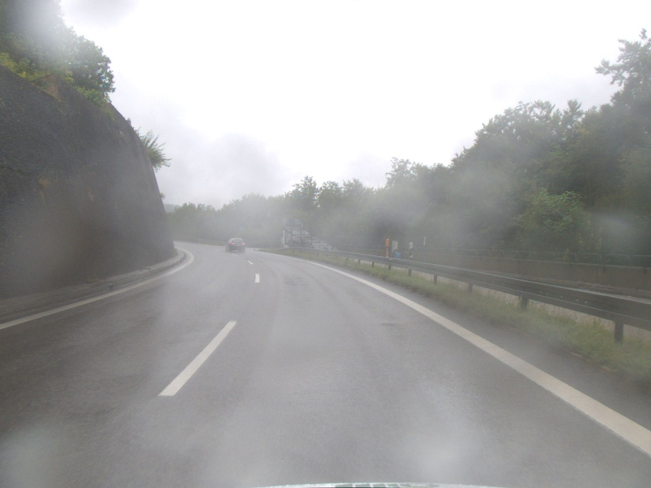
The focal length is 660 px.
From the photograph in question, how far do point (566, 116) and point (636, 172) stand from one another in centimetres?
3109

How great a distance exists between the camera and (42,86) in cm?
2440

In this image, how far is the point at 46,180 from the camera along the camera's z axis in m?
19.7

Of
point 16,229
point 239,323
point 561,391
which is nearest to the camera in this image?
point 561,391

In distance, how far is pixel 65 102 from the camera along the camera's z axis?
24.6 meters

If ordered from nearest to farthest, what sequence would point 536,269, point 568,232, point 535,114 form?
point 536,269, point 568,232, point 535,114

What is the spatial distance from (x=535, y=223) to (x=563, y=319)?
84.4ft

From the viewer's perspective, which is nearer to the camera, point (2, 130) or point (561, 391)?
point (561, 391)

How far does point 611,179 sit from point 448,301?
35473 millimetres

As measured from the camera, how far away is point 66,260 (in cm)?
1996

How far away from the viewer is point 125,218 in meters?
30.0

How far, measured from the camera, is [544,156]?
61.6 m

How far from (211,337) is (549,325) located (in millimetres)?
5251

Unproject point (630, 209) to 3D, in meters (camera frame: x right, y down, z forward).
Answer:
(16.17, -1.75, 34.24)

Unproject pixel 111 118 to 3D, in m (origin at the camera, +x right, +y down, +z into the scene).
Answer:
(-10.68, -6.00, 33.30)

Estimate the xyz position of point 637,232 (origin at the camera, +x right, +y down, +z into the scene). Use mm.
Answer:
(14979, -513, 30943)

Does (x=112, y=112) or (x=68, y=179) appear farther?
(x=112, y=112)

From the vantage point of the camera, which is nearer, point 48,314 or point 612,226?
point 48,314

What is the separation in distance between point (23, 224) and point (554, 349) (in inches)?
540

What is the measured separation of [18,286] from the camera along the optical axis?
1580 cm

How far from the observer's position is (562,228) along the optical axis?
34.1m

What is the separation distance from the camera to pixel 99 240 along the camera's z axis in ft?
78.4

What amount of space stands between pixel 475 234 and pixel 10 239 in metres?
39.4
